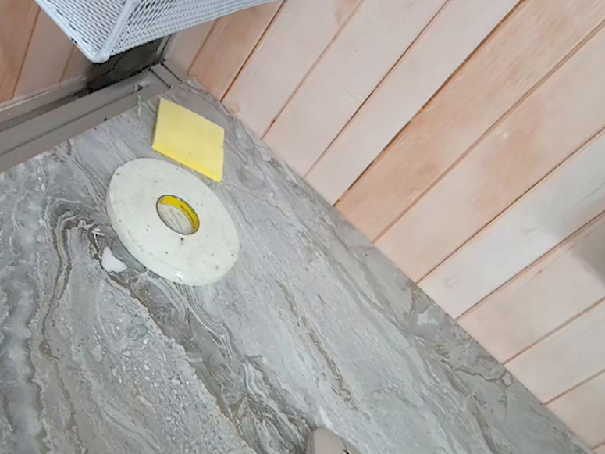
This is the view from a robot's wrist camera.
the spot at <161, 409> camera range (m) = 0.317
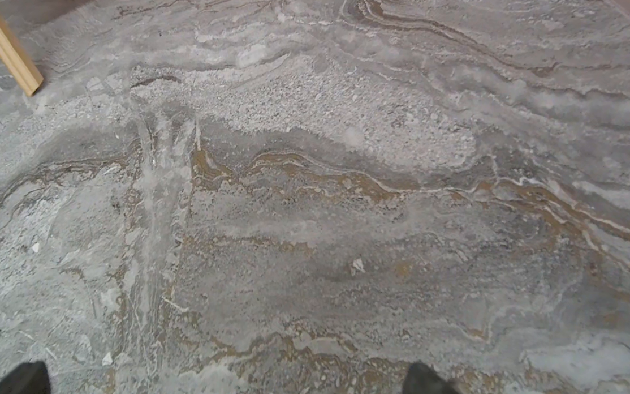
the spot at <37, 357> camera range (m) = 0.194
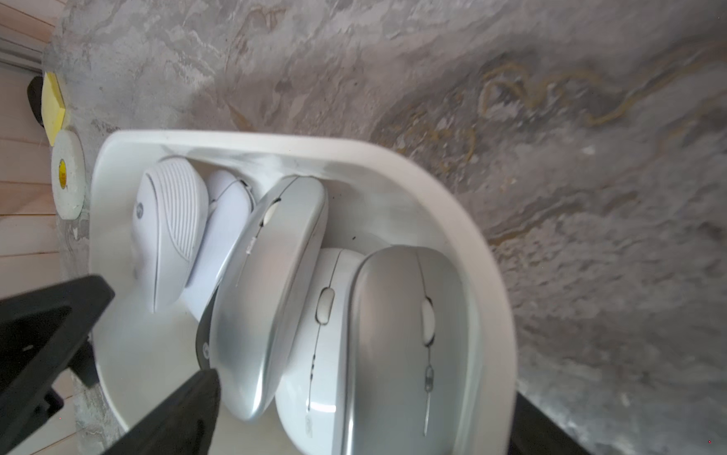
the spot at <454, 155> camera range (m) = 0.125
